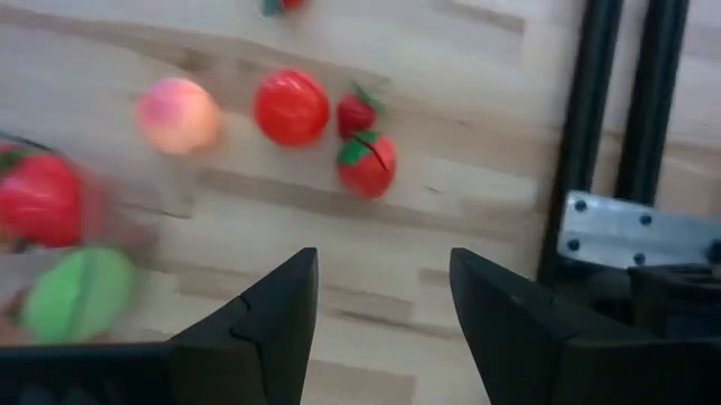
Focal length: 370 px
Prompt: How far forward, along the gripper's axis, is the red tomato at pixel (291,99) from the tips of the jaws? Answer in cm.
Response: 16.5 cm

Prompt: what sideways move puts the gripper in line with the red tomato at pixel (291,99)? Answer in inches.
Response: 2.2 in to the left

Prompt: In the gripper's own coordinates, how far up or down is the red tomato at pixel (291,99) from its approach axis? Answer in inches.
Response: 1.3 in up

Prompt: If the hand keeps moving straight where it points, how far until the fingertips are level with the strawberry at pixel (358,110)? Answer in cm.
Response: 17.6 cm

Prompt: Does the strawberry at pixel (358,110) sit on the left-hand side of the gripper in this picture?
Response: yes

